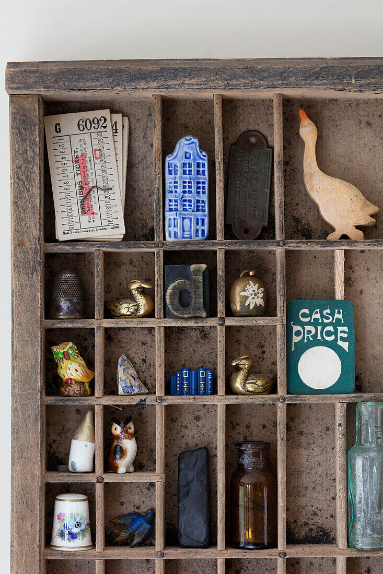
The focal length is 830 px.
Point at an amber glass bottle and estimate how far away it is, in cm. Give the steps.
Position in the image: (253, 498)
Edges: (252, 442), (253, 547)
Size in the image = sqrt((253 - 252)**2 + (547 - 442)**2) = 105 px
Physical size ~ 5.0 cm
Distance from the camera = focal length * physical size / size in the image = 830 * 5.0 / 105 = 39.5 cm
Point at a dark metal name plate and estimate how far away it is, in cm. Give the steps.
Position in the image: (249, 185)
Edges: (245, 238), (252, 131)
Size in the image = sqrt((252 - 245)**2 + (238 - 131)**2) = 107 px
Physical size ~ 5.3 cm
Distance from the camera = focal length * physical size / size in the image = 830 * 5.3 / 107 = 41.1 cm
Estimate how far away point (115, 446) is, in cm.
39.7
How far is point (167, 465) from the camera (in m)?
0.405
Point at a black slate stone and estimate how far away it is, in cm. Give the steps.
Position in the image: (193, 499)
Edges: (193, 547), (194, 451)
Size in the image = sqrt((194 - 193)**2 + (547 - 451)**2) = 96 px
Physical size ~ 4.6 cm
Distance from the camera = focal length * physical size / size in the image = 830 * 4.6 / 96 = 39.8 cm
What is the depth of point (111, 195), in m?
0.406
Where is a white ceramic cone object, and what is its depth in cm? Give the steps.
Position in the image: (83, 446)
Edges: (79, 471), (89, 410)
Size in the image = sqrt((89 - 79)**2 + (471 - 410)**2) = 62 px
Physical size ~ 3.0 cm
Distance from the camera = focal length * physical size / size in the image = 830 * 3.0 / 62 = 40.2 cm
